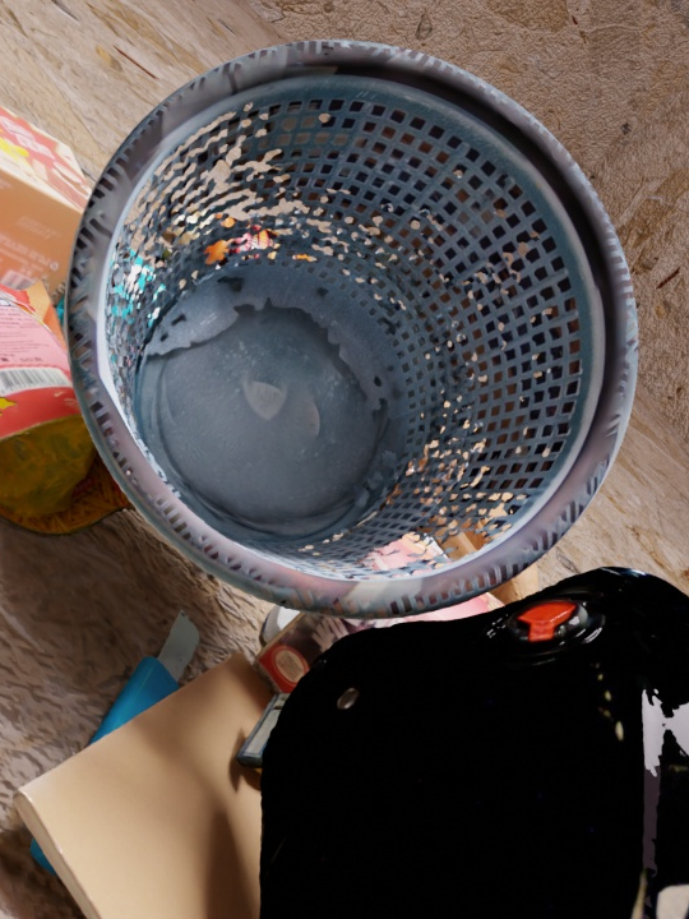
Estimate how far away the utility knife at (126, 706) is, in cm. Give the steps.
Opposite edges: (192, 623), (34, 861)
Physical span across the line of sight ~ 12.7 cm
Apparent span = sqrt((192 - 34)**2 + (861 - 623)**2) = 286 px
Focal length ~ 1170 px
Distance = focal length * physical span / apparent span = 1170 * 12.7 / 286 = 52.0 cm
